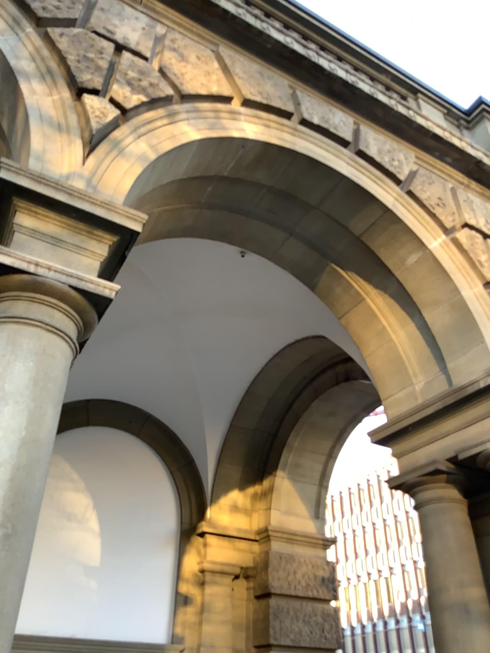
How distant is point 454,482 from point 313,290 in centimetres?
188

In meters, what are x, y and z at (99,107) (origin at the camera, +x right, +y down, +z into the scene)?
(-0.73, -1.08, 2.75)

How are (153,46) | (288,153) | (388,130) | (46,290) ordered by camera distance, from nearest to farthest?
(46,290) → (153,46) → (288,153) → (388,130)

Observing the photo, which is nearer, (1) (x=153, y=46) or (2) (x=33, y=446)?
(2) (x=33, y=446)

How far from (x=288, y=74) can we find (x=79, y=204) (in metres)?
2.40

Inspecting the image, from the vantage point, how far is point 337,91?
161 inches

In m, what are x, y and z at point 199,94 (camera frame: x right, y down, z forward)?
(-0.28, -1.39, 3.32)

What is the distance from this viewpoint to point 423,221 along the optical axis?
397 centimetres

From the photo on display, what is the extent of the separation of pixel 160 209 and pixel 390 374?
7.20ft

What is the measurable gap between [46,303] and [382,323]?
2.93m

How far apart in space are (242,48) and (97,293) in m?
2.55

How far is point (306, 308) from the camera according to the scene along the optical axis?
16.0 feet

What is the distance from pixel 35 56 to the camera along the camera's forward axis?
279cm

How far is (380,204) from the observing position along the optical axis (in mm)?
3900

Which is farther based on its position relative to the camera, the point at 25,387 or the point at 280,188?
the point at 280,188

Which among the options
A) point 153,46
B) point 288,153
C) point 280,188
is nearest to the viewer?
point 153,46

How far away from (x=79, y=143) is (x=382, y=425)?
2.98m

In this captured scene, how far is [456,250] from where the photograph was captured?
394cm

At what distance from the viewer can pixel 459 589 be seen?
3328mm

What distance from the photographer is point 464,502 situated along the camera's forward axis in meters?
3.55

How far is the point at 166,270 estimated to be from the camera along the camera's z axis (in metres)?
4.87

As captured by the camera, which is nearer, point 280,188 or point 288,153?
point 288,153

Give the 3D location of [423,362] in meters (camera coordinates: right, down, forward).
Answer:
(1.35, 0.32, 4.07)
